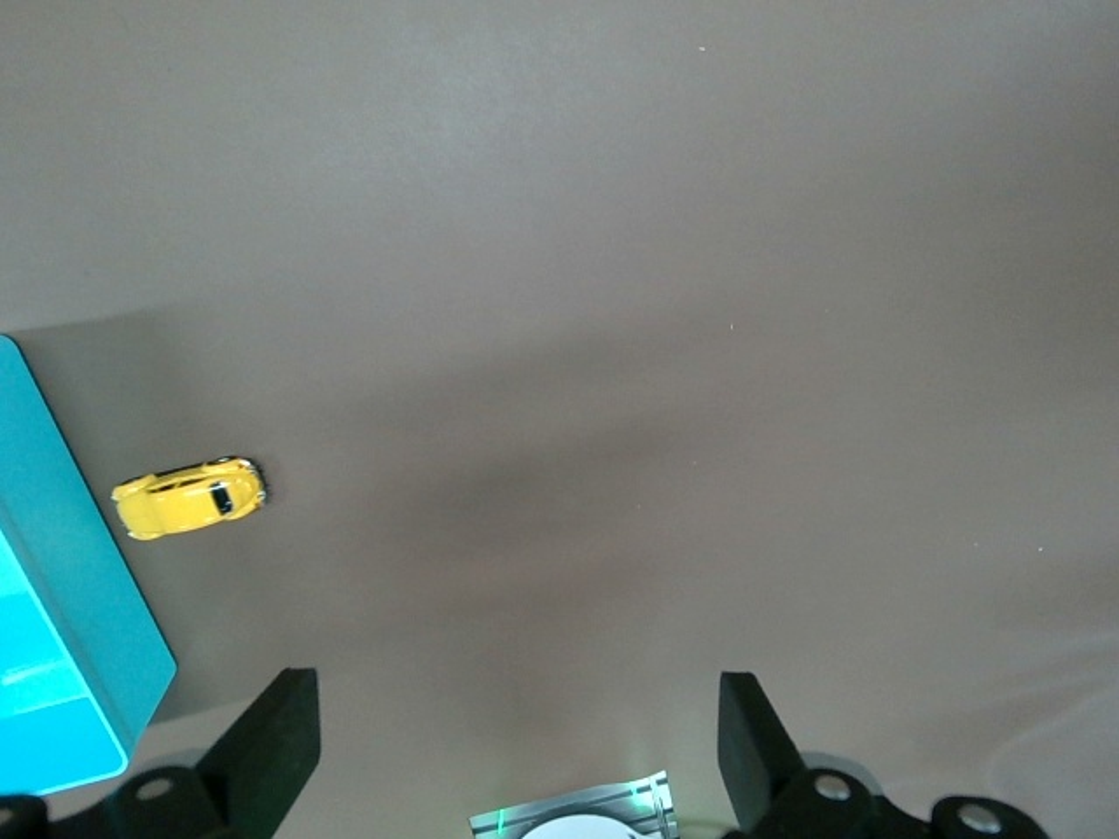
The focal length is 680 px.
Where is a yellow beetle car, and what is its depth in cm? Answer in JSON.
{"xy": [196, 497], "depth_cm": 49.0}
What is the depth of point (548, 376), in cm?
51.9
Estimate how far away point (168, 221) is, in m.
0.461
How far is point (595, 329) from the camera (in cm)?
51.1
